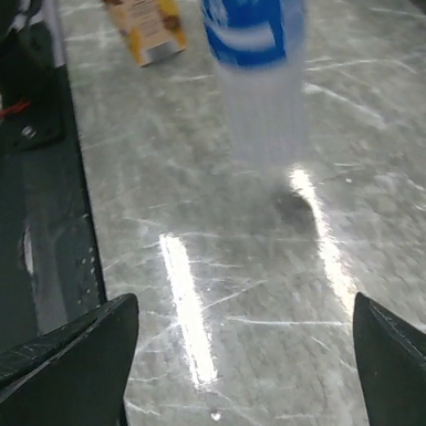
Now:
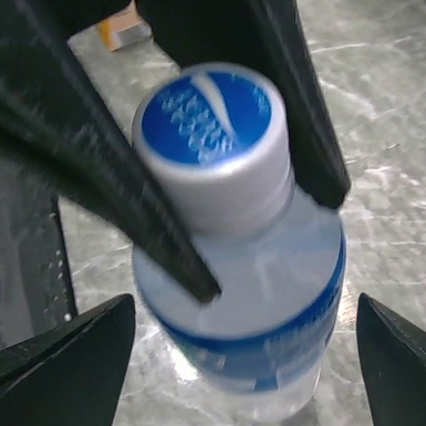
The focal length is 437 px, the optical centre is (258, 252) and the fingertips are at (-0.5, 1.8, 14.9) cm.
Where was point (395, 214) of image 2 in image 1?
[401, 216]
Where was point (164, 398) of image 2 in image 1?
[186, 382]
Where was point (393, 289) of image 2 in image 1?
[398, 285]
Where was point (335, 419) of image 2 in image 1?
[343, 404]
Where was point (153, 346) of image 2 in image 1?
[176, 335]
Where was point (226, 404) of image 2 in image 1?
[242, 388]
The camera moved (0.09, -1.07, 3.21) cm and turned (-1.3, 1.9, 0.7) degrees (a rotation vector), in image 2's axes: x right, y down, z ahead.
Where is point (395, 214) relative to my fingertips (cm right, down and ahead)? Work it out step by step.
Match in image 1: (401, 216)
Lens distortion: small
With the camera's turn undone = (401, 216) rotated by (1.3, -1.9, -0.7) degrees = (385, 205)
Parallax in x = 385 - 395 = -10 px
Pixels from centre = 385 - 258 = 127 px
Depth = (focal length * move right - pixels from centre * move ahead) / parallax = (437 * 0.09 - 127 * 3.21) / (-10) = (39.33 - 407.67) / (-10) = -368.34 / (-10) = 36.8 cm
Right of the camera = (x - centre x) * depth / focal length = (395 - 258) * 36.8 / 437 = 11.5 cm
Down from the camera = (y - centre y) * depth / focal length = (214 - 252) * 36.8 / 437 = -3.2 cm
From the fingertips = (right, down, depth) - fingertips = (11.5, -3.2, 36.8) - (-0.5, 1.8, 14.9) = (12.0, -5.0, 21.9) cm
Is that point where the fingertips would close? no
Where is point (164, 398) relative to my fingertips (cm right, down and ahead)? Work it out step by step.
Match in image 1: (186, 382)
Lens distortion: small
With the camera's turn undone = (186, 382) rotated by (1.3, -1.9, -0.7) degrees = (173, 373)
Parallax in y = 373 - 398 = -25 px
Pixels from centre = 373 - 252 = 121 px
Depth = (focal length * move down - pixels from centre * move ahead) / parallax = (437 * (-1.07) - 121 * 3.21) / (-25) = (-467.59 - 388.41) / (-25) = -856 / (-25) = 34.2 cm
Right of the camera ~ -7.4 cm
Down from the camera ~ 11.6 cm
From the fingertips = (right, down, depth) - fingertips = (-7.4, 11.6, 34.2) - (-0.5, 1.8, 14.9) = (-6.9, 9.8, 19.3) cm
Is that point where the fingertips would close? no
